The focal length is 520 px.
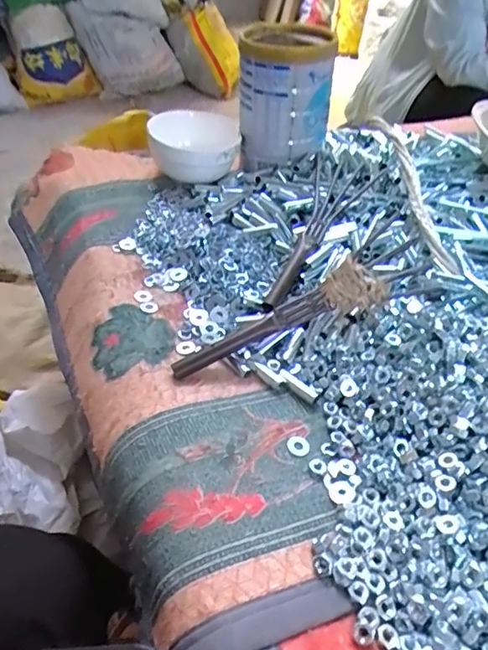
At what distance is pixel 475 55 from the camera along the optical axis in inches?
46.22

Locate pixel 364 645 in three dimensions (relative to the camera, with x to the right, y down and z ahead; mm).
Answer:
(76, 202, 330)

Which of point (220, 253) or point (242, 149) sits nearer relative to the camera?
point (220, 253)

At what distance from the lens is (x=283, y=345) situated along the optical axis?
0.510 m

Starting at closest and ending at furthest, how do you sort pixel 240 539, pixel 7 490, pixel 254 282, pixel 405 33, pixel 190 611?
1. pixel 190 611
2. pixel 240 539
3. pixel 254 282
4. pixel 7 490
5. pixel 405 33

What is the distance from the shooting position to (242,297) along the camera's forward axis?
0.546m

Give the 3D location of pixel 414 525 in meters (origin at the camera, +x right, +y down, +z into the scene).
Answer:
(0.122, 0.144, 0.375)

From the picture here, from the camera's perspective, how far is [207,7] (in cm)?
234.3

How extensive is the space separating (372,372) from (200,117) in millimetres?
514

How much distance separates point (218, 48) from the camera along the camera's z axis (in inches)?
100.08

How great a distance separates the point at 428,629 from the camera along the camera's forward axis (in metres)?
0.331

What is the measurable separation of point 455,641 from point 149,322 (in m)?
0.365

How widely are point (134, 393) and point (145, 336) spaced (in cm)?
7.2

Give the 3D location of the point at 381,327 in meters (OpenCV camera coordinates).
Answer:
(0.126, 0.002, 0.483)

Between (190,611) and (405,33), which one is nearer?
(190,611)

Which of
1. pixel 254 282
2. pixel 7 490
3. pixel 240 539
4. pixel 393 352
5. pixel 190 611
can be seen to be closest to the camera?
pixel 190 611

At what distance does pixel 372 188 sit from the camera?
69.2cm

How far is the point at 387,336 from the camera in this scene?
47.4 cm

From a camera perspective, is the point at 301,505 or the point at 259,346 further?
the point at 259,346

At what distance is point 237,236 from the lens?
1.993ft

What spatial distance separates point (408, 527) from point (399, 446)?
0.063 m

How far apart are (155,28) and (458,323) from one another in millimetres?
2334

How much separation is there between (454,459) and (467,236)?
331 mm
